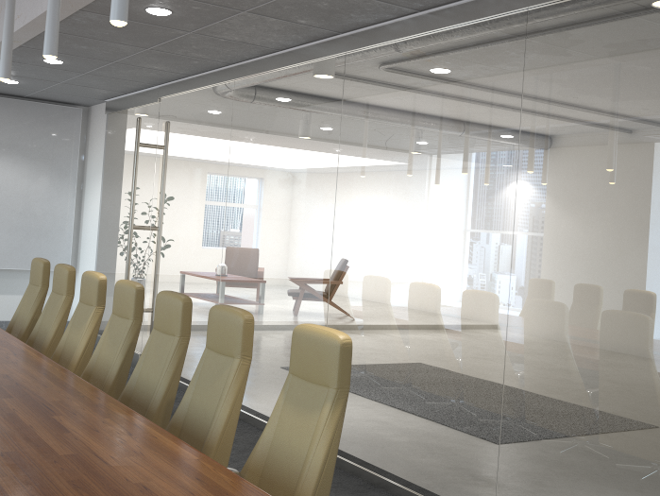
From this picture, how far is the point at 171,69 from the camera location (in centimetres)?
904

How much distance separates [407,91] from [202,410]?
9.55 ft

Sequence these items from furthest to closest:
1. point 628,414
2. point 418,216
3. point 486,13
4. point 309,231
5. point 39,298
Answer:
point 39,298, point 309,231, point 418,216, point 486,13, point 628,414

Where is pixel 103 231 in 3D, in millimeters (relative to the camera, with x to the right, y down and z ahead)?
(-3196, -227, 11710)

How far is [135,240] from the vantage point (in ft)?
35.0

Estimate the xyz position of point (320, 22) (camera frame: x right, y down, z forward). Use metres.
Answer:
(-0.07, -1.78, 6.55)

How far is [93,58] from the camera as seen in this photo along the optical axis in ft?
28.5

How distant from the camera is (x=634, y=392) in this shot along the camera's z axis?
4.53 m

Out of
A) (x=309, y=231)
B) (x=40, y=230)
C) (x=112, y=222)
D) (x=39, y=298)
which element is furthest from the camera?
(x=40, y=230)

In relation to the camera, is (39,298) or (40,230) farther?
(40,230)

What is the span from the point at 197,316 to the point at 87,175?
459 cm

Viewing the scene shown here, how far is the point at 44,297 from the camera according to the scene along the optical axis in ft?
25.6

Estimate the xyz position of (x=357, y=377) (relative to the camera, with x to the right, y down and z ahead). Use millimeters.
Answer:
(211, 1003, 6573)

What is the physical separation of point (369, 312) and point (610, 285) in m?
2.21

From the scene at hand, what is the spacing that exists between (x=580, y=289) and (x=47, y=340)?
14.5 ft

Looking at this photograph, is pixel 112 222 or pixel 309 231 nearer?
pixel 309 231

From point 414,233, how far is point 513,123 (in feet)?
3.80

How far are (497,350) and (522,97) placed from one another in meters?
1.60

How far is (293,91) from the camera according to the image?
7586mm

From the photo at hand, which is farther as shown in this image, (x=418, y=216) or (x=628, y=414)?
(x=418, y=216)

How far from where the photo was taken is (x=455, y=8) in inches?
227

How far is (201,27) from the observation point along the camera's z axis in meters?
6.99

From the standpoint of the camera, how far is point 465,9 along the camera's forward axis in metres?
5.69
